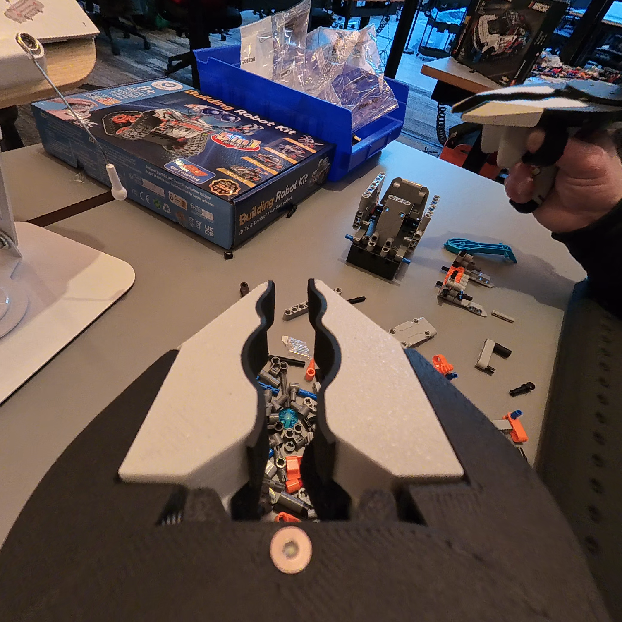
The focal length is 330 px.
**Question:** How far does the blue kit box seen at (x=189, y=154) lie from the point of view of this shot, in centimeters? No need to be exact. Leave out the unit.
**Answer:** 38

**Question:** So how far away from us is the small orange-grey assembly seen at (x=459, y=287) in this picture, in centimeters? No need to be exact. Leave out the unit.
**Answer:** 37

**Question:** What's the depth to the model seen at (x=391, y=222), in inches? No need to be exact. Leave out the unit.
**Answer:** 14

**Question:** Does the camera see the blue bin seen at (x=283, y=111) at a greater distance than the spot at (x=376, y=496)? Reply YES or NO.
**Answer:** YES

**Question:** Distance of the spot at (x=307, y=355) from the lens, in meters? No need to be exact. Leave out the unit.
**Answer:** 0.29

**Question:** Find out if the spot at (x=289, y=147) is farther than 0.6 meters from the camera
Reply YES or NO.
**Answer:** NO

